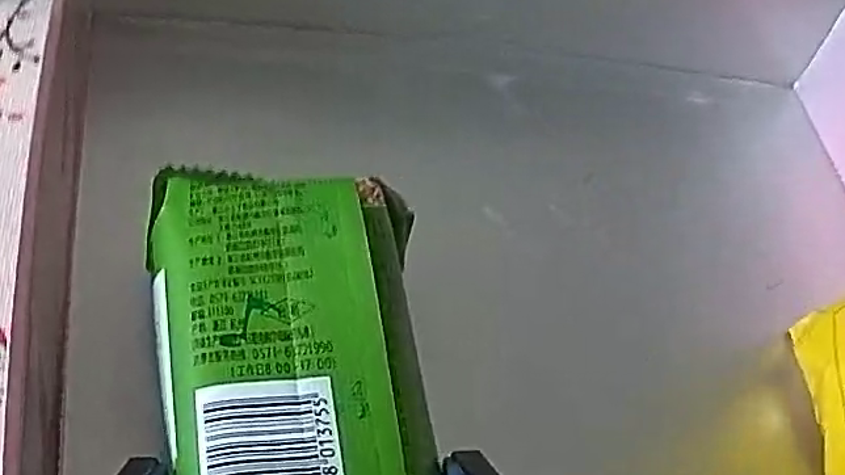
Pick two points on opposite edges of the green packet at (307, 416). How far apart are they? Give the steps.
Actual span ≈ 4.0 cm
Edges: (166, 420), (426, 414)
Span in the image = √((426 - 166)² + (420 - 414)²) = 260 px
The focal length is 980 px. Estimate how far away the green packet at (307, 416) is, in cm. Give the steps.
Depth = focal length × actual span / span in the image = 980 × 4.0 / 260 = 15.1 cm
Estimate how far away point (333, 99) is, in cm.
26.4
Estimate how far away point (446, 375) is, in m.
0.217
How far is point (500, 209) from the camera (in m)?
0.252
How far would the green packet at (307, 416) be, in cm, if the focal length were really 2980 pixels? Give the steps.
Depth = focal length × actual span / span in the image = 2980 × 4.0 / 260 = 45.8 cm
